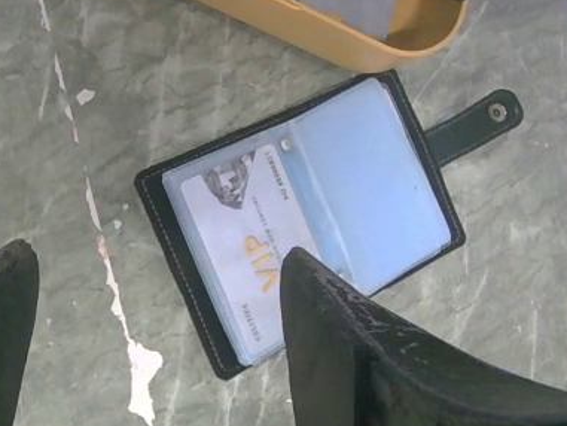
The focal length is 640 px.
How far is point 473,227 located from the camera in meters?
0.377

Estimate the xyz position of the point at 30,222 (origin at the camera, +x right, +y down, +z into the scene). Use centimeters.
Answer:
(-11.1, 0.4, 26.9)

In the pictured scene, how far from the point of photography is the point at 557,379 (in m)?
0.395

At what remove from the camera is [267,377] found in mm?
315

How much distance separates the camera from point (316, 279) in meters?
0.120

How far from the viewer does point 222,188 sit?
0.975 feet

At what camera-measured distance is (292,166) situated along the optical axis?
31.7 centimetres

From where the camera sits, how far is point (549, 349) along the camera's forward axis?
39.4 centimetres

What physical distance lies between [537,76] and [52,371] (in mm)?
322

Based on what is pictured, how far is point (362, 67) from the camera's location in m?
0.330

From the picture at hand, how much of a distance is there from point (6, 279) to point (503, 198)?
324 millimetres

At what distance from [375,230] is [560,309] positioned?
137 mm

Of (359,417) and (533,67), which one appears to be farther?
(533,67)

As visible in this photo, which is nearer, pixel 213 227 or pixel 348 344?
pixel 348 344

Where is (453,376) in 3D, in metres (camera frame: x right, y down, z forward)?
(0.020, 0.019, 0.081)

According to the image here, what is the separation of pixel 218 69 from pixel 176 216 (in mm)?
79

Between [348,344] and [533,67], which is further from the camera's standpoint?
[533,67]

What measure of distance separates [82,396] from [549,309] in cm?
26.8

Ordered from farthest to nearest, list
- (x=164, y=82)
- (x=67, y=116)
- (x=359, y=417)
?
(x=164, y=82) → (x=67, y=116) → (x=359, y=417)

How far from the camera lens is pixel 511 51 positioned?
0.399 meters

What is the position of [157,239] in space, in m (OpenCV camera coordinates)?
(-0.059, 0.012, 0.294)

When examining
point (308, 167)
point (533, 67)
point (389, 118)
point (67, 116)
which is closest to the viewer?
point (67, 116)

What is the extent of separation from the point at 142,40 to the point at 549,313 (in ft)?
0.905
